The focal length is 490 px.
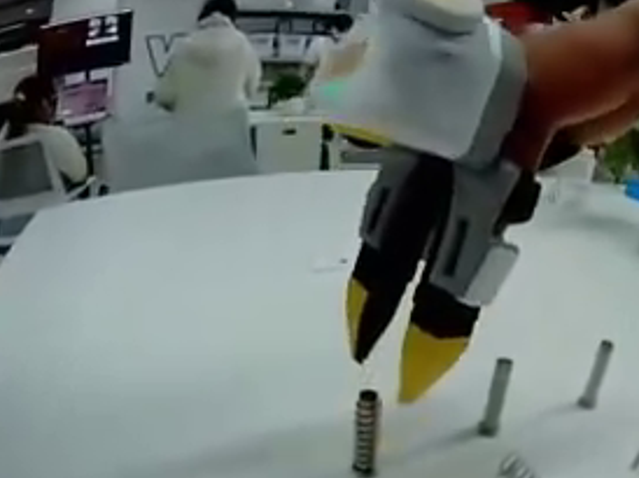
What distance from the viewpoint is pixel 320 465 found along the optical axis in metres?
0.29

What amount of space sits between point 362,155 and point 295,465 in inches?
121.42

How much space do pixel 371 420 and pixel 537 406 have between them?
0.528 ft

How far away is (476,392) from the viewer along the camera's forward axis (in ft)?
1.18

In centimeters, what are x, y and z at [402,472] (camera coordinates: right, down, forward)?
(4.9, 14.5, 28.0)

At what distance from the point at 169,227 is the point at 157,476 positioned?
570 mm

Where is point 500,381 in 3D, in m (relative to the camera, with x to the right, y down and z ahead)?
(0.118, 0.092, 0.297)

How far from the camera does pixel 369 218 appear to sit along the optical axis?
0.27 meters

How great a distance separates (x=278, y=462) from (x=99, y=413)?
15.8 centimetres

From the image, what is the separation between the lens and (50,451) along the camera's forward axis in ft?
0.99

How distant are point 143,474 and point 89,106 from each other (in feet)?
11.06

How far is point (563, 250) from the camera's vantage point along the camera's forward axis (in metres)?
0.73

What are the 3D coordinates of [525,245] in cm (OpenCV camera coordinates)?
(32.6, 0.2, 74.3)

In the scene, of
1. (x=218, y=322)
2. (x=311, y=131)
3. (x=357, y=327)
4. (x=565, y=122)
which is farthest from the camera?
(x=311, y=131)

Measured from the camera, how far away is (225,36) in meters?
2.35

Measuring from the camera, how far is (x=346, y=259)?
2.112 ft

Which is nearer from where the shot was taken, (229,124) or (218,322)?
(218,322)

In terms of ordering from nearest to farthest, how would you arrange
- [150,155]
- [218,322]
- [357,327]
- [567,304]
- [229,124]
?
[357,327] < [218,322] < [567,304] < [150,155] < [229,124]

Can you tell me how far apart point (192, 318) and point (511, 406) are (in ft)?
1.05

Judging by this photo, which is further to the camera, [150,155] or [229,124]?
[229,124]

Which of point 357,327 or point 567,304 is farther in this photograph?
point 567,304

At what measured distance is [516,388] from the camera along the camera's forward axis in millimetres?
364

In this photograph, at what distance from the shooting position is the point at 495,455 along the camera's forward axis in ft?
0.95
